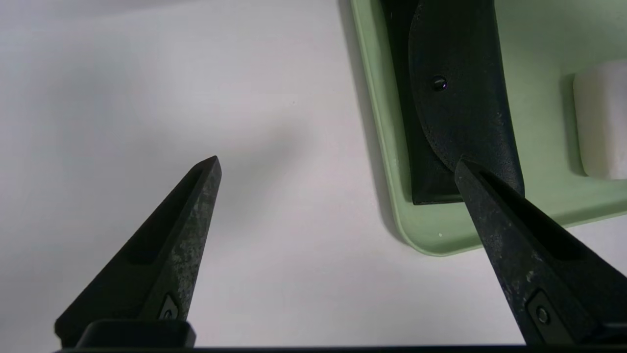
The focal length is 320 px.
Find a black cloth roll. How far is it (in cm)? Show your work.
Location: (459, 112)
Opposite edges: (401, 105), (505, 89)
Span in pixels = √((505 − 401)² + (105 − 89)²) = 105 px
Physical span ≈ 6.8 cm
Depth = focal length × physical span ÷ span in pixels = 320 × 6.8 ÷ 105 = 20.7 cm
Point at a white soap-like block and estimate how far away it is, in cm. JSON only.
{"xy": [603, 122], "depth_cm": 22.5}
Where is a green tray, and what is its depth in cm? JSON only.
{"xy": [441, 236], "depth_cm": 24.2}
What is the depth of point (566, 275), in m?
0.071
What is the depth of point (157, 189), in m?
0.232
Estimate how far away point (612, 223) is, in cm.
25.4
